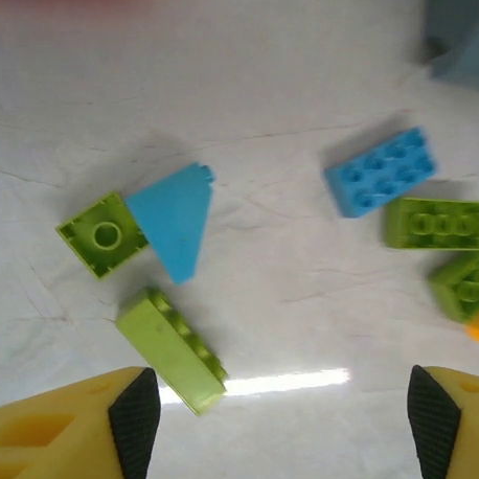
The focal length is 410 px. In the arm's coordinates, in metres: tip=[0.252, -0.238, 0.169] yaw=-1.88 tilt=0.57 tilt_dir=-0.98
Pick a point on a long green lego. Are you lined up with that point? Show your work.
Long green lego: at (174, 349)
Spot straight below the gripper: (186, 292)
Gap right in the image ≈ -0.011 m
Gap up in the image ≈ -0.022 m
Image right, in the arm's axes = (cos(yaw), sin(yaw)) = (cos(-1.88), sin(-1.88)) = (-0.304, -0.953)
Image up, in the arm's axes = (-sin(yaw), cos(yaw)) = (0.953, -0.304)
Move = gap right × image right + gap up × image up = -0.011 × (-0.304, -0.953) + (-0.022) × (0.953, -0.304) = (-0.018, 0.017) m
Target = tip + move = (0.252, -0.238) + (-0.018, 0.017) = (0.234, -0.221) m
Length of the move = √((-0.018)² + 0.017²) = 0.025 m
Lined up (within 0.02 m)? 0.025 ≥ 0.02, so no
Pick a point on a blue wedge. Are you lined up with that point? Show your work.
Blue wedge: at (174, 222)
Spot straight below the gripper: (186, 292)
Gap right in the image ≈ -0.010 m
Gap up in the image ≈ 0.039 m
Image right, in the arm's axes = (cos(yaw), sin(yaw)) = (cos(-1.88), sin(-1.88)) = (-0.304, -0.953)
Image up, in the arm's axes = (-sin(yaw), cos(yaw)) = (0.953, -0.304)
Move = gap right × image right + gap up × image up = -0.010 × (-0.304, -0.953) + 0.039 × (0.953, -0.304) = (0.040, -0.002) m
Target = tip + move = (0.252, -0.238) + (0.040, -0.002) = (0.292, -0.240) m
Length of the move = √(0.040² + (-0.002)²) = 0.040 m
Lined up (within 0.02 m)? 0.040 ≥ 0.02, so no
